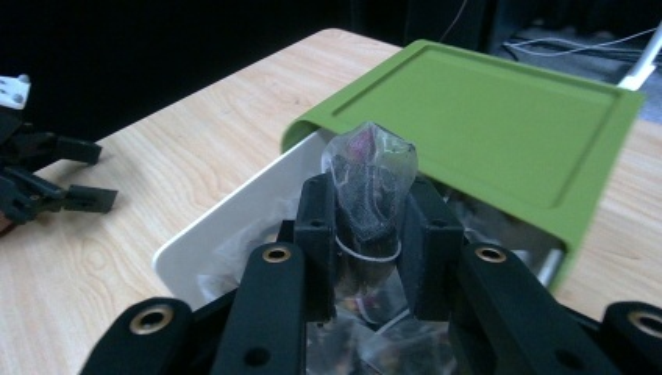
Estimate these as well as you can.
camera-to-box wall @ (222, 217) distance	17.1 cm
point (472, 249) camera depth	7.3 cm
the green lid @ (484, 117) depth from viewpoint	18.0 cm
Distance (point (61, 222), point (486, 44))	159.1 cm
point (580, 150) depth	15.5 cm
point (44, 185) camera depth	28.4 cm
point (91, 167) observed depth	38.4 cm
